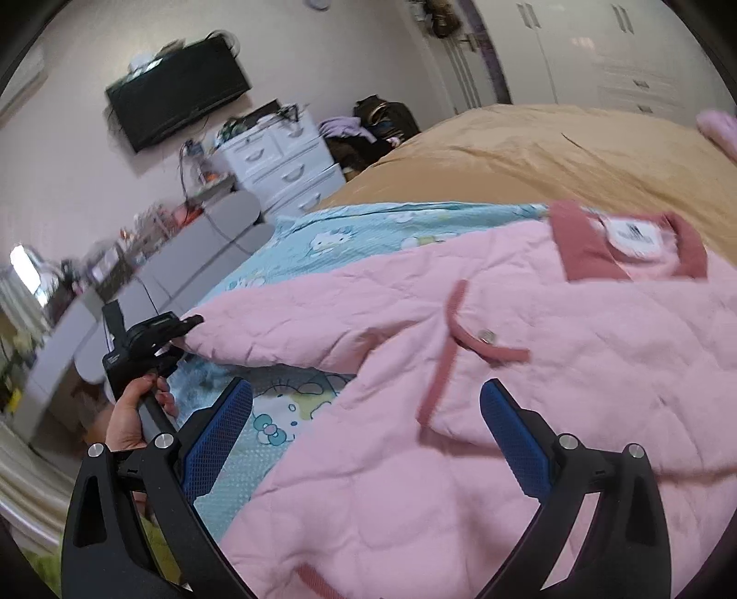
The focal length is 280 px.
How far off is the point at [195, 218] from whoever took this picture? 112.3 centimetres.
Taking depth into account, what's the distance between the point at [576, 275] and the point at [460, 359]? 16.4 centimetres.
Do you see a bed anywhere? Yes.
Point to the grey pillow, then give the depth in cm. Not in this picture.
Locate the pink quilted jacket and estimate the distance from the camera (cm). [461, 415], 17.2 centimetres
